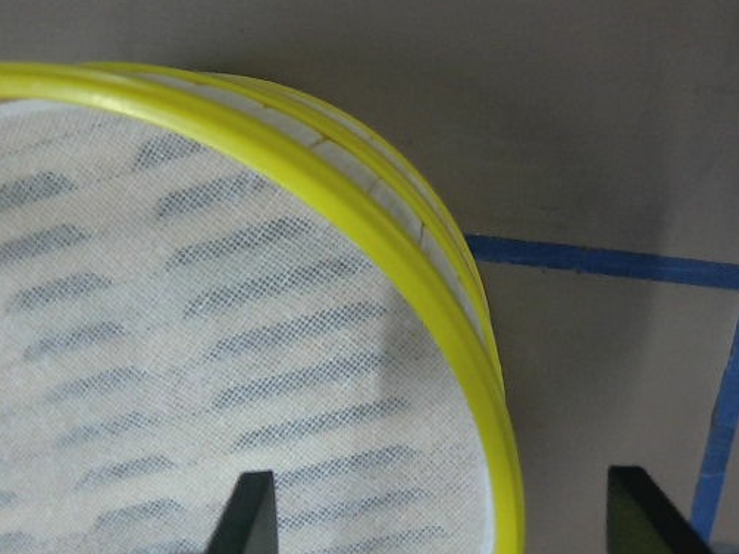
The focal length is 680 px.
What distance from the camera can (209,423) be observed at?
197 millimetres

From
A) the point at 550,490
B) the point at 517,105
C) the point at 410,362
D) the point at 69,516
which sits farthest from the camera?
the point at 550,490

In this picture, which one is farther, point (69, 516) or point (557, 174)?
point (557, 174)

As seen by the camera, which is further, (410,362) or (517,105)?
(517,105)

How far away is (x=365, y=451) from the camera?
19.4 centimetres

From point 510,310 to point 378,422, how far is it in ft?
0.32

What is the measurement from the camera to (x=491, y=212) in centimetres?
26.0

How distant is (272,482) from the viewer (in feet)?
0.48

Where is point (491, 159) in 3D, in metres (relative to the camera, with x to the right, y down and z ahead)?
(0.046, -0.044, 0.255)

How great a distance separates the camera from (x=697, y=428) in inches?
10.80

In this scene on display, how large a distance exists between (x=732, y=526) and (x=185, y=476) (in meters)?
0.23

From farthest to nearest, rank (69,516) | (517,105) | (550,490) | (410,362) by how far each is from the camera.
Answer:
(550,490), (517,105), (69,516), (410,362)

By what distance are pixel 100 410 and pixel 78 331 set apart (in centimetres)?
2.4

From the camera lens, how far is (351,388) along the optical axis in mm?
189

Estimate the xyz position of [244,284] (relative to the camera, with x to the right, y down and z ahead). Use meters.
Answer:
(-0.033, 0.002, 0.185)

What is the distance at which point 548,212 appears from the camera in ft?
0.84

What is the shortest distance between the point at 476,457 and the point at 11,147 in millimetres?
148

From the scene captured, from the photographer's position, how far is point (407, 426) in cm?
18.9

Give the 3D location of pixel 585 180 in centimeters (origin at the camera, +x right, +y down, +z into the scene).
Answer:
(8.1, -3.6, 25.3)

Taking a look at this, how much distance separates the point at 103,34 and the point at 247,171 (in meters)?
0.12

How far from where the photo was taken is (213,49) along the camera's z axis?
0.26 meters

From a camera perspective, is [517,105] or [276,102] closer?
[276,102]

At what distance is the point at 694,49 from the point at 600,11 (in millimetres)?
36
